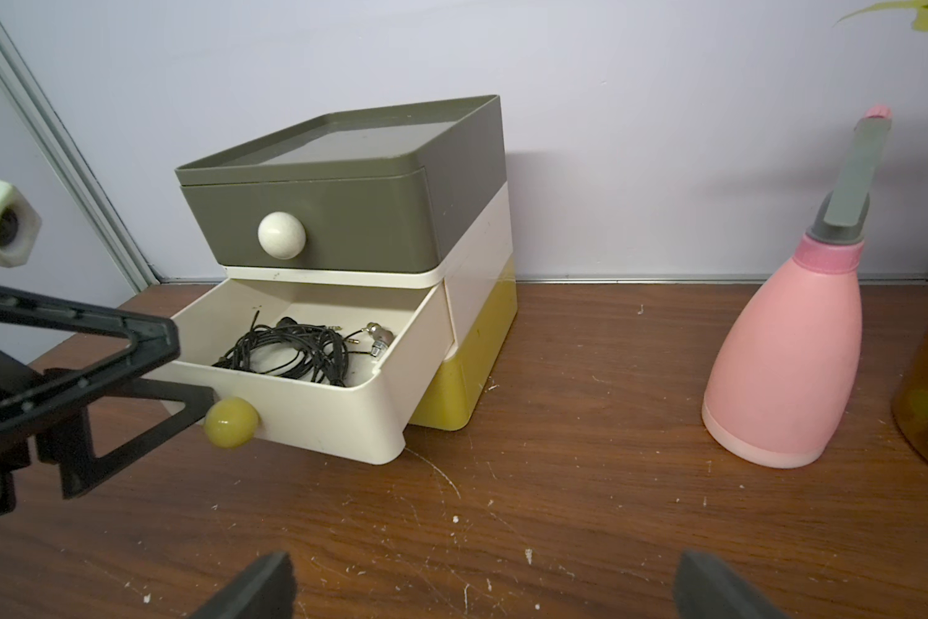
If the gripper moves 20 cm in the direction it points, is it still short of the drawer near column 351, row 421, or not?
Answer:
no
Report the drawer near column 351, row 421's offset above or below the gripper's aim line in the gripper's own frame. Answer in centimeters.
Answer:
6.0 cm down
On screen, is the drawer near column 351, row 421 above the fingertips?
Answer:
yes
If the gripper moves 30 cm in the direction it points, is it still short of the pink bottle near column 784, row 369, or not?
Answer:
no
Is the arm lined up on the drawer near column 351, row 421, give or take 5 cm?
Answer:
no
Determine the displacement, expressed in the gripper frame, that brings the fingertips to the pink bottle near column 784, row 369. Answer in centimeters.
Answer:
19.9 cm to the right, 4.5 cm down, 17.0 cm forward
